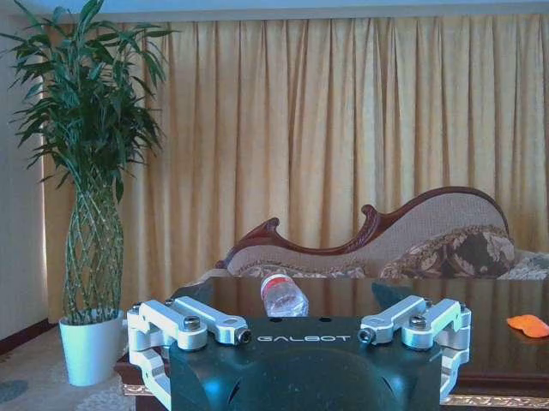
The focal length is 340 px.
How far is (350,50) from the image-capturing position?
2.493 meters

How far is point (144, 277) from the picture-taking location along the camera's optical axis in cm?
255.4

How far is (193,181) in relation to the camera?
2.562m

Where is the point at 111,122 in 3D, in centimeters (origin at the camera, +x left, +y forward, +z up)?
(90.0, 182.8, 48.2)

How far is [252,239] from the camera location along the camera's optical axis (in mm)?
1993

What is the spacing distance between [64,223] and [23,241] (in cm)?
28.3

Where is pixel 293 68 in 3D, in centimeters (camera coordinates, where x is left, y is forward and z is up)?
(-13.0, 252.1, 106.0)

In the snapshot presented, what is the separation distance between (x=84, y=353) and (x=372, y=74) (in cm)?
258.2

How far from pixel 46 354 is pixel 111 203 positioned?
3.771 ft

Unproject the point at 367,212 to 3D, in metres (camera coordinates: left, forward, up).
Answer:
(-0.538, 1.996, -0.015)

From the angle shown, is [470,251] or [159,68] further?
[159,68]

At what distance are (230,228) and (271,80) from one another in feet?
3.799

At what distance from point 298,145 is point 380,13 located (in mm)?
1119

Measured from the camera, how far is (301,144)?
8.364 feet

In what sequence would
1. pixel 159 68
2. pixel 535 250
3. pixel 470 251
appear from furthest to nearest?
pixel 535 250 → pixel 159 68 → pixel 470 251

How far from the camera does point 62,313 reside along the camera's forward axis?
8.450 ft

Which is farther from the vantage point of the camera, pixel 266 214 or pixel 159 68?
pixel 266 214

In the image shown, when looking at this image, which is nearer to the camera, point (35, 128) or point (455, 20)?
point (35, 128)

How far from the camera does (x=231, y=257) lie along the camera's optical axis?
1.987m

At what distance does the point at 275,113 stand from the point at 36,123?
4.915 feet

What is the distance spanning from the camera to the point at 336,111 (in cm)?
252.0

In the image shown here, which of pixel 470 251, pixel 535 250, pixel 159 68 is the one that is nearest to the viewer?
pixel 470 251

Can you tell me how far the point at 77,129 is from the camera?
176.5 centimetres
